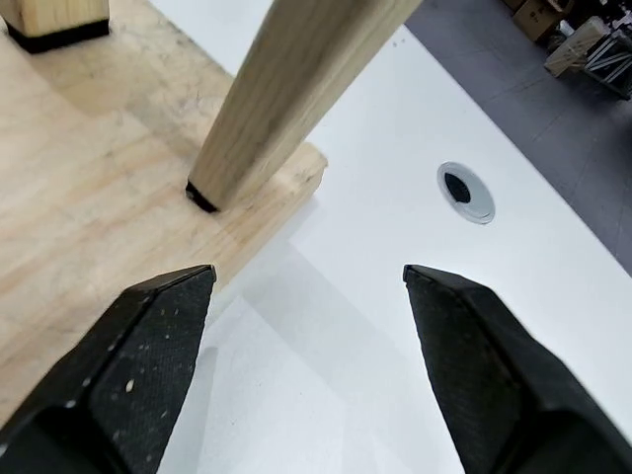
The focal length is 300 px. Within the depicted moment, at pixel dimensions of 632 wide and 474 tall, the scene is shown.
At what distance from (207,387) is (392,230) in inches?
6.12

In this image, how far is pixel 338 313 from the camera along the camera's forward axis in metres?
0.168

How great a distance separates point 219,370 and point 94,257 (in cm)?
6.8

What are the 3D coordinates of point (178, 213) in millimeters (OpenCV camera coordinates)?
(-59, -19, 132)

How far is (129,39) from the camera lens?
16.9 centimetres

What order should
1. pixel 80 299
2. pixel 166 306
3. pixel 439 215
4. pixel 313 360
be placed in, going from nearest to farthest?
pixel 166 306 < pixel 80 299 < pixel 313 360 < pixel 439 215

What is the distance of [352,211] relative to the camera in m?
0.209

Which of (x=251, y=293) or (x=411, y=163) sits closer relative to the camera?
(x=251, y=293)

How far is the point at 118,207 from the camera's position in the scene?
124mm

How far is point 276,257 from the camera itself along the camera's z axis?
16.9 centimetres

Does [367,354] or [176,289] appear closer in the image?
[176,289]

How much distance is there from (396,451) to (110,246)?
6.16 inches

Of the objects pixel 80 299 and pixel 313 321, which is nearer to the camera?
pixel 80 299

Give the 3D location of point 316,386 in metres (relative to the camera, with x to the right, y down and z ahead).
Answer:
(0.002, 0.063, 0.146)

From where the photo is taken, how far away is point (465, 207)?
26.3 centimetres

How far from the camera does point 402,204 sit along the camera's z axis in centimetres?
23.5

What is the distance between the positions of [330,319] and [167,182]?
0.106 m

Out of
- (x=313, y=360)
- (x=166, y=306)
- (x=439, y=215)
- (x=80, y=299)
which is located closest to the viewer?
(x=166, y=306)

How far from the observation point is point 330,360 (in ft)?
0.507

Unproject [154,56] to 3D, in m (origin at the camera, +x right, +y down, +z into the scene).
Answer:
(-0.088, -0.112, 0.169)

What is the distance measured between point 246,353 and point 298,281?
0.154ft

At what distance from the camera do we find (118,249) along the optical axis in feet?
0.387

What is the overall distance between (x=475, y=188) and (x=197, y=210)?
255 millimetres
